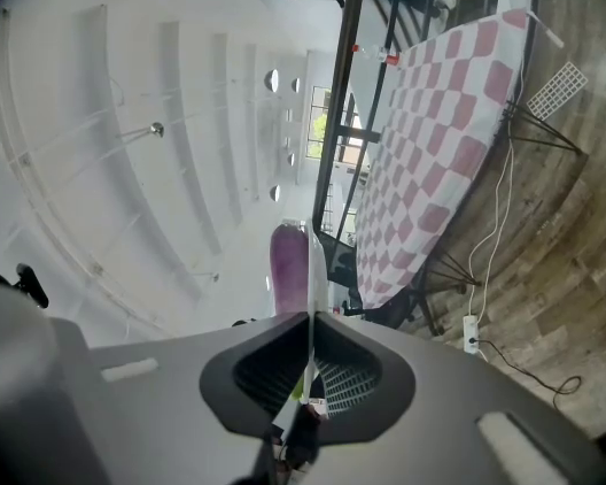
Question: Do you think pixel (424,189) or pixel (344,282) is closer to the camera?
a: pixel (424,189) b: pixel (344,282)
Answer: a: pixel (424,189)

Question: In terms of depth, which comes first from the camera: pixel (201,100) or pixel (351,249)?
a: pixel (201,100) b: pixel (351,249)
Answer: b: pixel (351,249)

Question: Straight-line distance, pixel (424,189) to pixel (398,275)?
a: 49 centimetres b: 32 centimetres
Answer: b: 32 centimetres

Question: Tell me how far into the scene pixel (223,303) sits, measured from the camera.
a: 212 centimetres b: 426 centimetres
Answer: b: 426 centimetres

